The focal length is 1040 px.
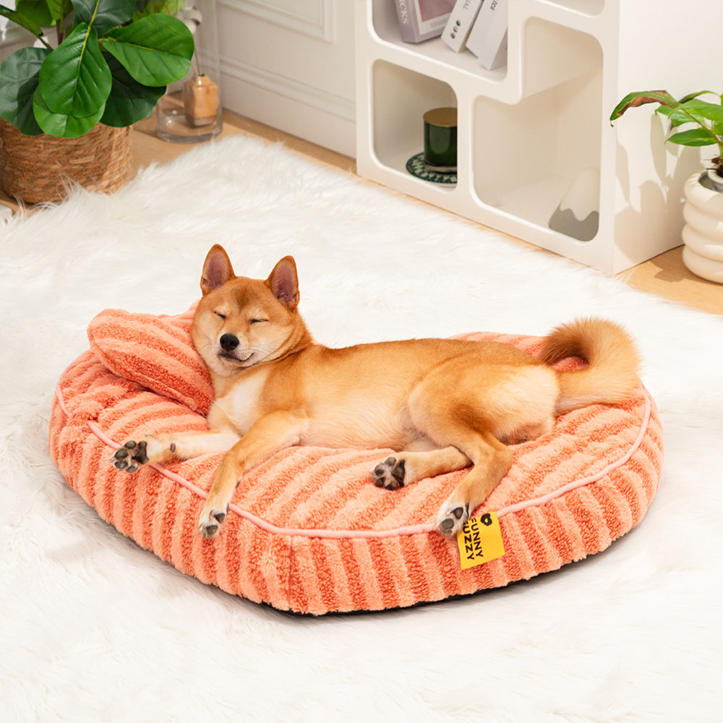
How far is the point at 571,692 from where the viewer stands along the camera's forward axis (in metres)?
1.52

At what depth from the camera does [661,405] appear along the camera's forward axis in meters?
2.22

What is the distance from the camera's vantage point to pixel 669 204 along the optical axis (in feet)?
9.41

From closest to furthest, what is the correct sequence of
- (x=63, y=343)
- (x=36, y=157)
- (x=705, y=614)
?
(x=705, y=614) → (x=63, y=343) → (x=36, y=157)

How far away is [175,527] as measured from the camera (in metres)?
1.73

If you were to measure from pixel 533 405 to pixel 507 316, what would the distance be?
2.82 feet

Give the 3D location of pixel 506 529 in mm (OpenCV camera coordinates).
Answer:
(231, 267, 1648)

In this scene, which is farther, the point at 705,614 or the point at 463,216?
the point at 463,216

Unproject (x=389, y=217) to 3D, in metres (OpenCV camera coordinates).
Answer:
(0.08, -0.44, 3.15)

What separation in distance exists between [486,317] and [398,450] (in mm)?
829

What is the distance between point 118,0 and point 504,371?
1800 mm

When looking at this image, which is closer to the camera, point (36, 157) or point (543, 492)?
point (543, 492)

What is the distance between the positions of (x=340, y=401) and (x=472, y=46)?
1593 mm

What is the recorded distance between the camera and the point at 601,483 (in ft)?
5.66

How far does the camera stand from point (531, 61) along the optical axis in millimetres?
2811

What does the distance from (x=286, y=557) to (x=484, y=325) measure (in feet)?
3.63

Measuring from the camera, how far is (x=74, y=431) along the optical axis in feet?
6.23

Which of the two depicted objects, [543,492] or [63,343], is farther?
[63,343]

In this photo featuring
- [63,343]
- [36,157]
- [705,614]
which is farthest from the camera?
[36,157]

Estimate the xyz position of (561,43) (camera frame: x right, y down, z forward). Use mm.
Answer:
(553, -881, 2865)

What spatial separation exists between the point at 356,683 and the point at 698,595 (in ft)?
1.90

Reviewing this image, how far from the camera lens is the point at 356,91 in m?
3.30

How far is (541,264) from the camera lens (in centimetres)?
285
